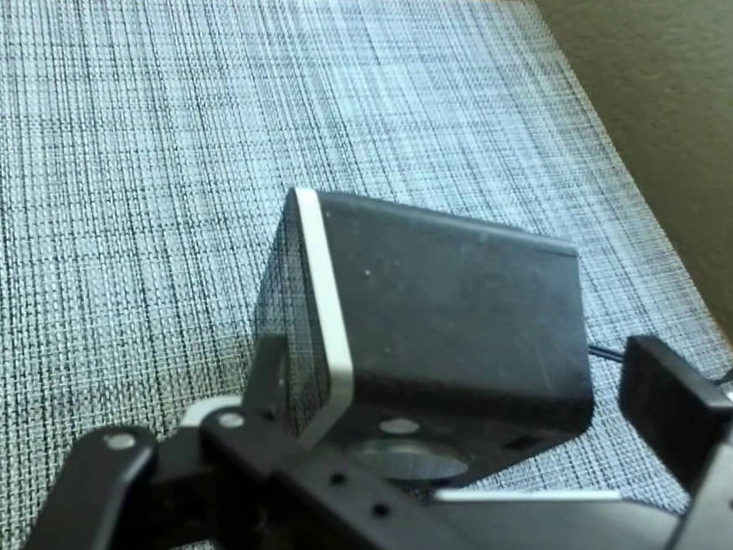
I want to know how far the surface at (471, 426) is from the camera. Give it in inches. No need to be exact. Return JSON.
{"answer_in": 6}
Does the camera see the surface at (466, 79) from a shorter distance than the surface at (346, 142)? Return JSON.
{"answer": false}
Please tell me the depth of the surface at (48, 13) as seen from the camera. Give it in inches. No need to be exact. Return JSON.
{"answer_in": 11}
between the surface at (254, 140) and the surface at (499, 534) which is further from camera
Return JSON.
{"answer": "surface at (254, 140)"}
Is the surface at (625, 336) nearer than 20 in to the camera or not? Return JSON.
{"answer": true}
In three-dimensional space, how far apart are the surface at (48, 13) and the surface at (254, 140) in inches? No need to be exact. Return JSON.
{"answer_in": 4}
